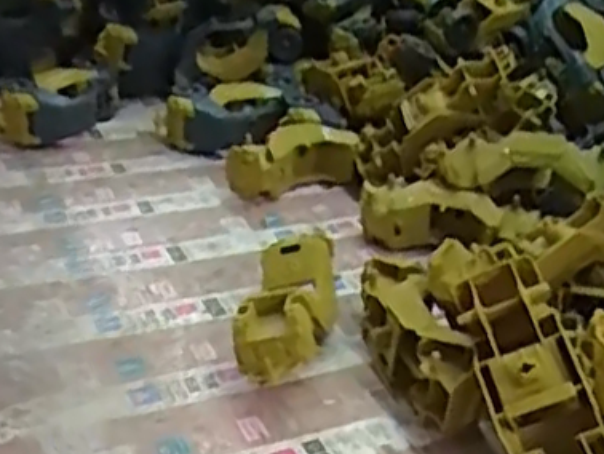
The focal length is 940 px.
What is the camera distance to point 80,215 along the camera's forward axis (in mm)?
890

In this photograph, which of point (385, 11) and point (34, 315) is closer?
point (34, 315)

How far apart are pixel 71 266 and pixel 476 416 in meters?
0.375

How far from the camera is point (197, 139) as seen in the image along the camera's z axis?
41.35 inches

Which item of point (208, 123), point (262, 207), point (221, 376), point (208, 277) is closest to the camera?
point (221, 376)

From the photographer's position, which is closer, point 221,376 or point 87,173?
point 221,376

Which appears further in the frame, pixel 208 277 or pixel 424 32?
pixel 424 32

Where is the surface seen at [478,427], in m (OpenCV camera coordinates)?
(0.116, 0.132, 0.613)

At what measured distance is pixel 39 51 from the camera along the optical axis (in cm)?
120.1

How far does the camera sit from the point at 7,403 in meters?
0.616

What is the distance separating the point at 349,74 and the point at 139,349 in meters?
0.457

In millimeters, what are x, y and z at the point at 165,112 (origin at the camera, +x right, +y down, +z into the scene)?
(-147, -123, 1016)

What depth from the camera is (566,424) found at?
21.50 inches

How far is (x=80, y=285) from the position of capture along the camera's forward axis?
2.537 ft

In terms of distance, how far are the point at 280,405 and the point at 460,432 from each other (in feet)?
0.399

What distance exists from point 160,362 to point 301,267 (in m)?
0.131

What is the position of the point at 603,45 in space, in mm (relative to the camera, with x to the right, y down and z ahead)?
(315, -189, 992)

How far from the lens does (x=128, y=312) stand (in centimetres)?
74.3

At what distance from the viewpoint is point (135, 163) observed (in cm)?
102.1

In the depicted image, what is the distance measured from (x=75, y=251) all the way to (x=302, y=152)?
10.46 inches

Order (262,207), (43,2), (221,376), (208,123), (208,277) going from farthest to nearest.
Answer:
1. (43,2)
2. (208,123)
3. (262,207)
4. (208,277)
5. (221,376)

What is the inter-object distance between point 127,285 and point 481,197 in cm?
31.3

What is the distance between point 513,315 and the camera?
0.581 metres
